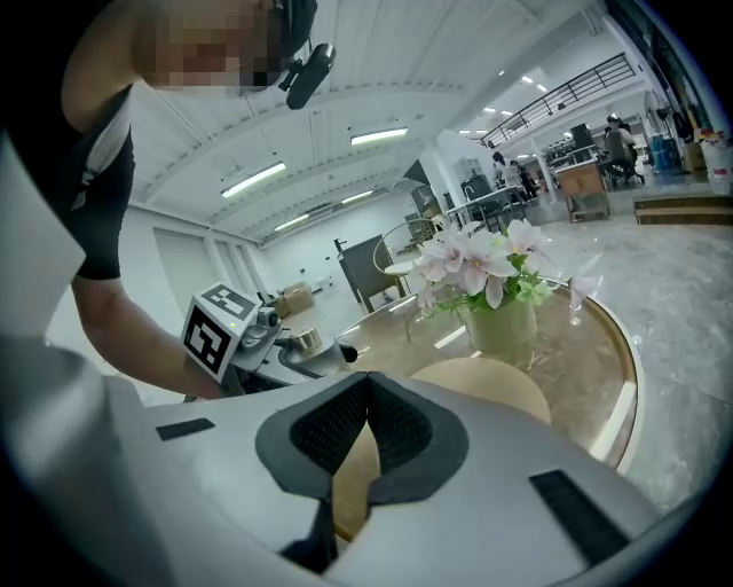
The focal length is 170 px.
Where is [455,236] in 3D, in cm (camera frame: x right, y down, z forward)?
(10.9, -6.2, 19.5)

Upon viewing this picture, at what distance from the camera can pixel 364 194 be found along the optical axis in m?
5.146

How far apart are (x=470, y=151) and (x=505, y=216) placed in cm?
304.6

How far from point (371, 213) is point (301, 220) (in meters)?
2.224

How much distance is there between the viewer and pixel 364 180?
5.070m

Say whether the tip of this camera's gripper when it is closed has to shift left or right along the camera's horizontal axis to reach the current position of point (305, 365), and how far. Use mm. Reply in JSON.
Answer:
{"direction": "left", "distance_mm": 55}

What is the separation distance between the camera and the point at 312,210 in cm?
505.0

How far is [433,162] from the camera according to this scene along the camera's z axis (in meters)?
4.169

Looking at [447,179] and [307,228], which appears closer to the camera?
[447,179]

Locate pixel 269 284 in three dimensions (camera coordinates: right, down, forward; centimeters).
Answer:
(-302.4, -8.1, 498.4)

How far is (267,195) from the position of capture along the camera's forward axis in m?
3.355

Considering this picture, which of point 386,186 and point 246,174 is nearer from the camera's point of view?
point 246,174

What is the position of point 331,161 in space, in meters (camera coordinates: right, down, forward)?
(-0.831, -2.988, 3.522)

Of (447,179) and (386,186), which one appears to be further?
(386,186)

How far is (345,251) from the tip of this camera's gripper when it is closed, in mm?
1724

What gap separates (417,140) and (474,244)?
5.561 metres

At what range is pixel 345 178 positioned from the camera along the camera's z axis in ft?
14.976

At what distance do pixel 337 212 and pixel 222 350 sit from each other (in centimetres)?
564.0

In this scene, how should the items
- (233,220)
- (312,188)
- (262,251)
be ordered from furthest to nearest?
1. (262,251)
2. (312,188)
3. (233,220)

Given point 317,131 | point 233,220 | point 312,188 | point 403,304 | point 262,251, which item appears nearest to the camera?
point 403,304

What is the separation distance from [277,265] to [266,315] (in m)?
5.577

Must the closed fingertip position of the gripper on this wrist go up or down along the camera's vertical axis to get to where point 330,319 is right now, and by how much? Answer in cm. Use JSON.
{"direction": "down", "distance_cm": 42.0}

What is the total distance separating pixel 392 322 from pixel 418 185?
20.750ft

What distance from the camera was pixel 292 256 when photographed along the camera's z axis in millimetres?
5060

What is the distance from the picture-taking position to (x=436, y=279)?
0.200 meters

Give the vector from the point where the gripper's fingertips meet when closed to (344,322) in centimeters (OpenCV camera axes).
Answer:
(-27.9, 39.2, 204.1)

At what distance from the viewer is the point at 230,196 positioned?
2.848 metres
